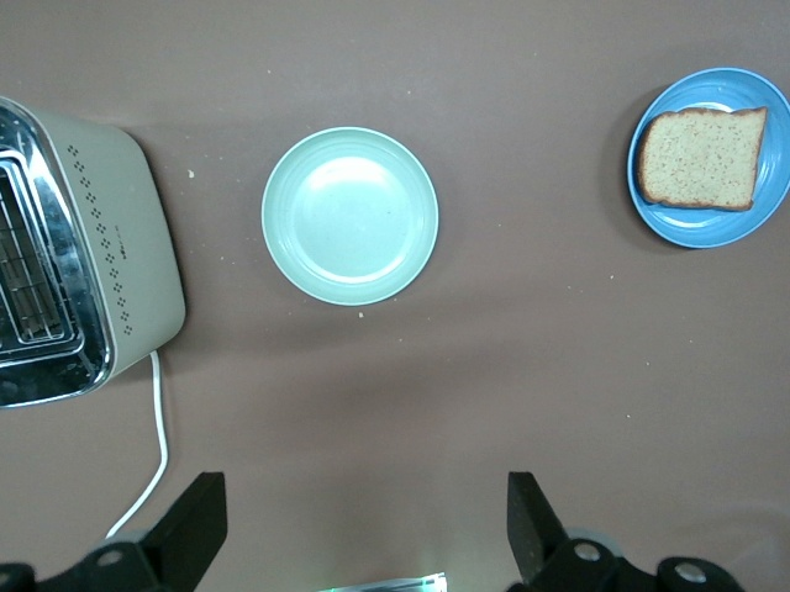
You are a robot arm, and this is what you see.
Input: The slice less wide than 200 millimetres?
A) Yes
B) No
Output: A) Yes
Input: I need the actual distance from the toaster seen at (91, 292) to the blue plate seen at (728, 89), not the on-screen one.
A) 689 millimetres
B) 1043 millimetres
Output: A) 689 millimetres
